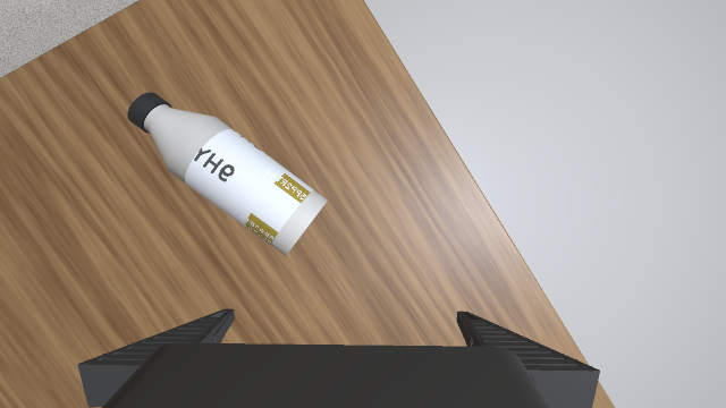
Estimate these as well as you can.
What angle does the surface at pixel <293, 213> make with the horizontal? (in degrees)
11
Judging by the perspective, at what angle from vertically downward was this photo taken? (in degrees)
6
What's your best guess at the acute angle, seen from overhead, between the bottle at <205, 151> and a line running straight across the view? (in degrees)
37
